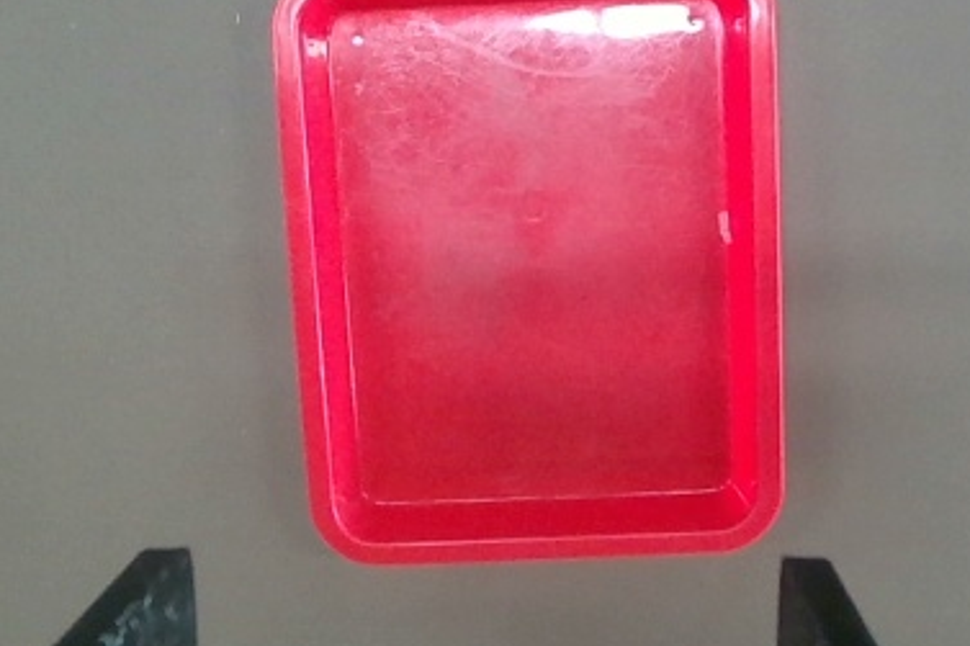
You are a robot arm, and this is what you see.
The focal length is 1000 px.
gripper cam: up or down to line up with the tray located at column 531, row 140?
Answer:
up
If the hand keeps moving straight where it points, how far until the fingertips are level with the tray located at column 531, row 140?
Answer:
405 millimetres
